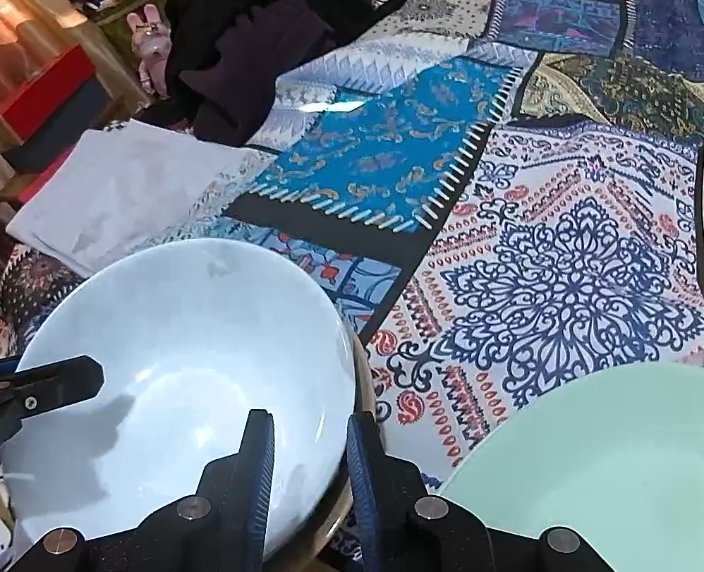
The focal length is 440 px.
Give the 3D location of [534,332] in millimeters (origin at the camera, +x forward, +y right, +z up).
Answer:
(187, 84, -20)

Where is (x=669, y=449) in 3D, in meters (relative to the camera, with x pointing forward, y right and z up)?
(0.125, 0.124, -0.058)

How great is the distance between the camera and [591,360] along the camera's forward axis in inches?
6.55

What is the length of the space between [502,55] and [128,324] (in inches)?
16.72

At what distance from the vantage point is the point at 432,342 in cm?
20.6

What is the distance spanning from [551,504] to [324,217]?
21.8 cm

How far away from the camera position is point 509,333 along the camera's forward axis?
7.58 inches

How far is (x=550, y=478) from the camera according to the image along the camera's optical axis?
0.131 meters

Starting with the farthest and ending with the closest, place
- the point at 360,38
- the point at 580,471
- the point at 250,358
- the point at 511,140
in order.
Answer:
the point at 360,38, the point at 511,140, the point at 250,358, the point at 580,471

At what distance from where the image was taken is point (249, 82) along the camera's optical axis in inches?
20.75

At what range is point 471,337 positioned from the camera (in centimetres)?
20.0

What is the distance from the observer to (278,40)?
54.4 centimetres

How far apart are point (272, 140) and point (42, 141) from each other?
0.626 meters

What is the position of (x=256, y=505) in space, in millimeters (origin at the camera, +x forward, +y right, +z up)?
(74, -17, -41)

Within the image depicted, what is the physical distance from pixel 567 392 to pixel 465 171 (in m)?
0.191

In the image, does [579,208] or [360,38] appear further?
[360,38]

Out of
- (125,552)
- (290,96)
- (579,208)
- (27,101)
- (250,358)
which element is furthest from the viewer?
(27,101)

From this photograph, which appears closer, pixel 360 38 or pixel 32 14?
pixel 360 38

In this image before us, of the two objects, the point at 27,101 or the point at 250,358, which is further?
the point at 27,101

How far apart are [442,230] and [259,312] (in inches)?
5.52

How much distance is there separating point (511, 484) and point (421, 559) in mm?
80

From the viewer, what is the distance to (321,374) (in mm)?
134

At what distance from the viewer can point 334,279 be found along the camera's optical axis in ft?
0.814
